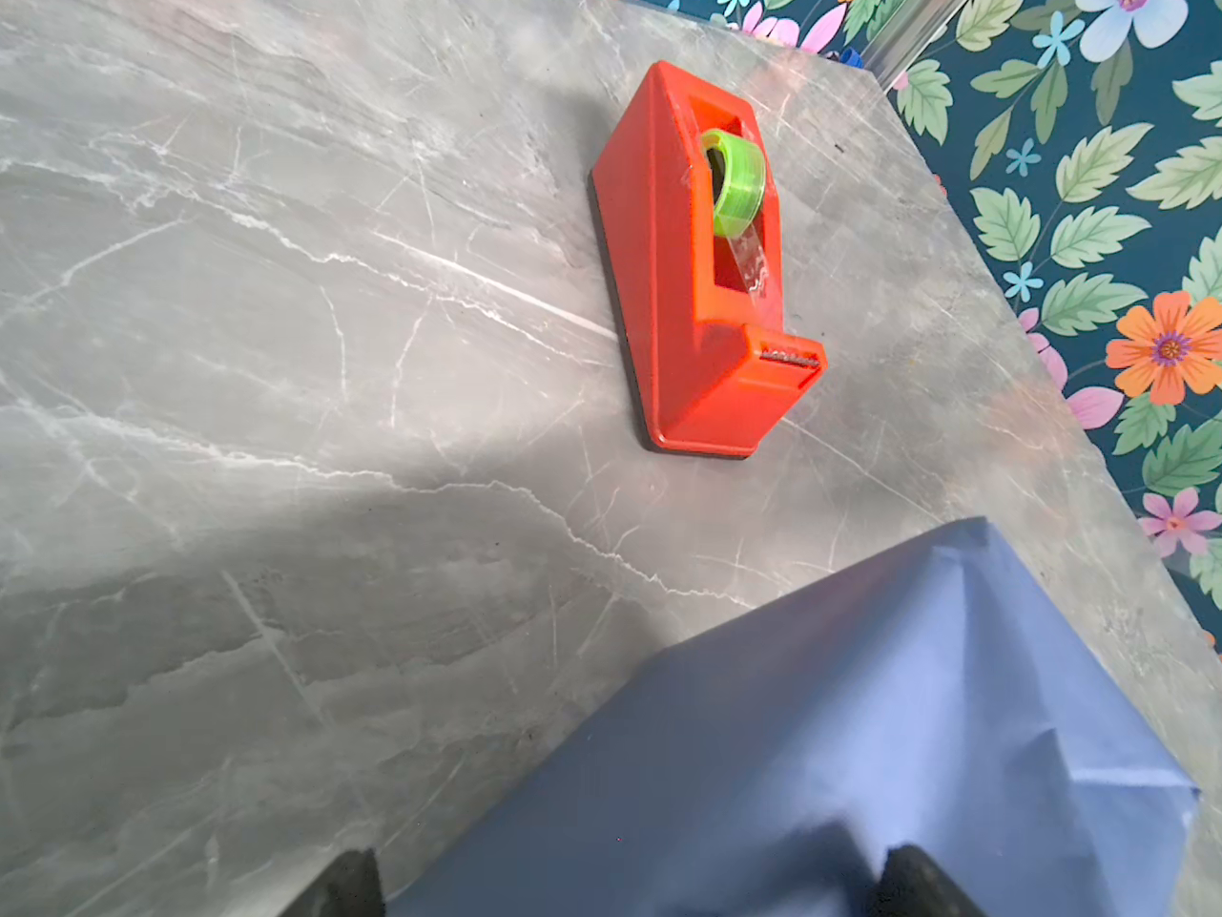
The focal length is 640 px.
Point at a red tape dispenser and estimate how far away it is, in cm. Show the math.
Pixel: (685, 194)
Edges: (614, 282), (780, 239)
Apparent size = √((780 - 614)² + (282 - 239)²) = 171 px
Actual size ≈ 7.7 cm
Depth = focal length × actual size / apparent size = 640 × 7.7 / 171 = 28.8 cm
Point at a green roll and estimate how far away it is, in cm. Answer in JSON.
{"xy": [736, 158], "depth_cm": 26.8}
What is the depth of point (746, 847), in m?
0.089
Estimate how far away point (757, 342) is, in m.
0.242
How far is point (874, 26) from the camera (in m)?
0.616
